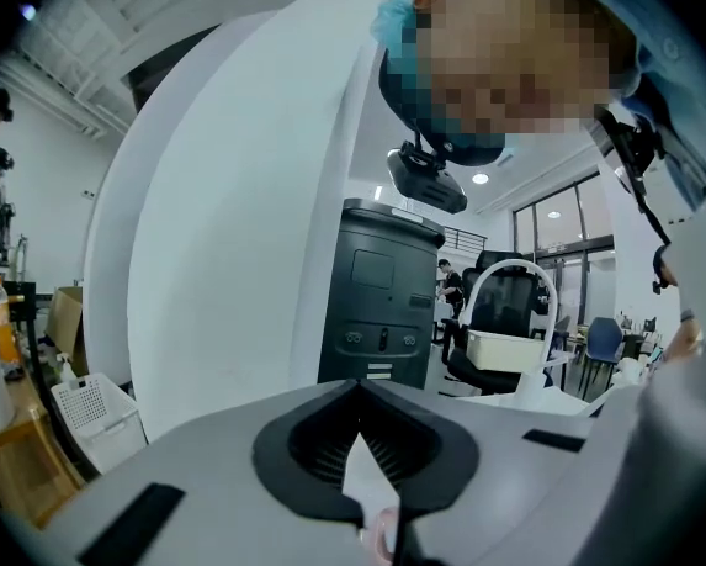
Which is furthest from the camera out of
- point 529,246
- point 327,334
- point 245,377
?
point 529,246

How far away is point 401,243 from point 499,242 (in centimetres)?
623.6

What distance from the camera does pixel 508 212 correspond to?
4.691m

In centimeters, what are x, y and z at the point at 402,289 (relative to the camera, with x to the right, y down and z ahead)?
(18.2, 2.2, 67.2)

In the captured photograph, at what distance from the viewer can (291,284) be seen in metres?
0.140

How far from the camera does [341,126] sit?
186 millimetres

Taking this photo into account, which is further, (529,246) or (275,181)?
(529,246)

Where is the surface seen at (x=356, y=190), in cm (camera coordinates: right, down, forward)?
(10.7, -293.1, 557.3)

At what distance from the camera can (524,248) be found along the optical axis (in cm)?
428.1

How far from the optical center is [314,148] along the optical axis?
0.144 m

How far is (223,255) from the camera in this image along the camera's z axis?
5.30 inches

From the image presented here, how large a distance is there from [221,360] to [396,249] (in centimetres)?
62.6

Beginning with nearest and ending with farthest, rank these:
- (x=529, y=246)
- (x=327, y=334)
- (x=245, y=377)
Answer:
(x=245, y=377), (x=327, y=334), (x=529, y=246)

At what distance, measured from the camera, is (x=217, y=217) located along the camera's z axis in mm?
135

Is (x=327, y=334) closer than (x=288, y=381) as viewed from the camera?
No

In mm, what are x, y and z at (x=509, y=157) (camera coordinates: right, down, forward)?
(3674, -3045, 3146)

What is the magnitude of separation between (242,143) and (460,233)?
6436 millimetres

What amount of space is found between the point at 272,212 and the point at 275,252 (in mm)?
33

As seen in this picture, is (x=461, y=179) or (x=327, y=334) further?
(x=461, y=179)

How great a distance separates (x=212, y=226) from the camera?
0.135 meters

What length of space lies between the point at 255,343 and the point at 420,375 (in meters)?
0.769

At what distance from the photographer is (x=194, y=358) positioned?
5.14 inches

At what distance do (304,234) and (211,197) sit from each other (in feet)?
0.314
